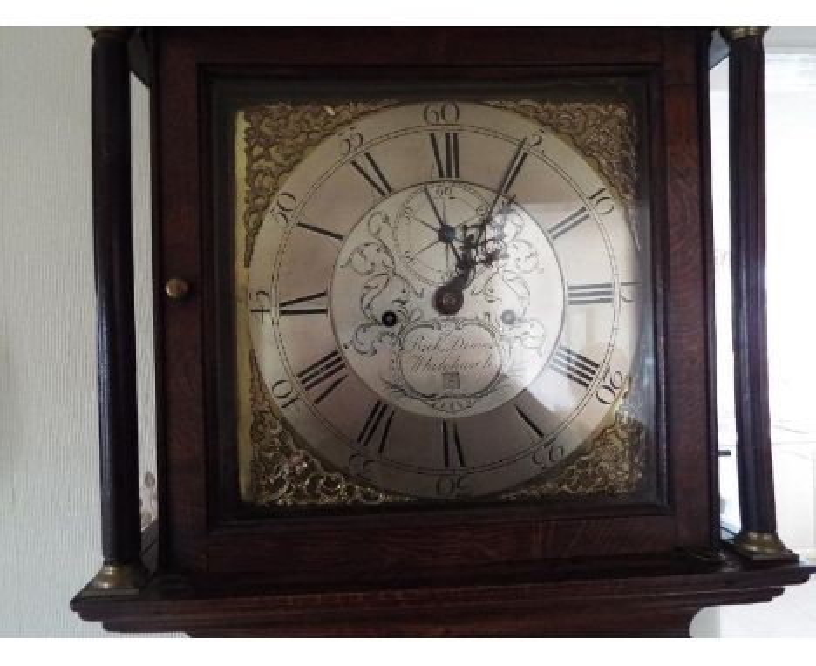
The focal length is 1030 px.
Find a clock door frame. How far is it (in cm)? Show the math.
Pixel: (448, 525)
Edges: (161, 426), (705, 196)
Span in the image = sqrt((705 - 161)**2 + (426 - 196)**2) = 591 px
Real span ~ 44.1 cm
Depth = focal length * real span / span in the image = 1030 * 44.1 / 591 = 76.9 cm
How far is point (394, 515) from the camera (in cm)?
76.7
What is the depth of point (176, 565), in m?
0.749
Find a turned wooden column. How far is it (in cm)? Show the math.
Pixel: (115, 316)
Edges: (110, 28), (121, 588)
Span in the image = sqrt((121 - 110)**2 + (588 - 28)**2) = 560 px
Real span ~ 40.3 cm
Depth = focal length * real span / span in the image = 1030 * 40.3 / 560 = 74.1 cm
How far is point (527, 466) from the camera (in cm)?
78.8
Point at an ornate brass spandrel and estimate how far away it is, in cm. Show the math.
Pixel: (286, 149)
Edges: (244, 265), (351, 101)
Span in the image = sqrt((351 - 244)**2 + (265 - 101)**2) = 196 px
Real span ~ 14.8 cm
Depth = focal length * real span / span in the image = 1030 * 14.8 / 196 = 77.8 cm
